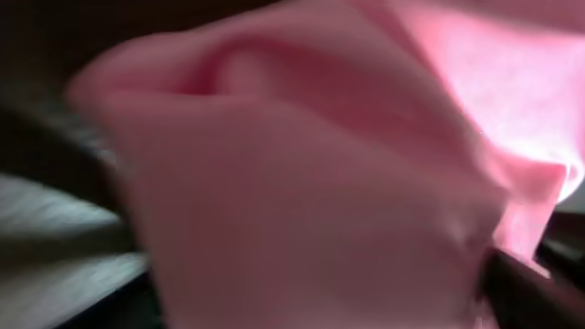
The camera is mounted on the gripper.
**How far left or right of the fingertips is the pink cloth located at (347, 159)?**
Just about 0.3 cm to the right.

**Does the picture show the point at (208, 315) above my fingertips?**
No.

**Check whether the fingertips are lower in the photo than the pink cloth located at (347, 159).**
Yes.

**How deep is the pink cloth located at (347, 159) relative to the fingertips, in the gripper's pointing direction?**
That'd be 1.2 cm.

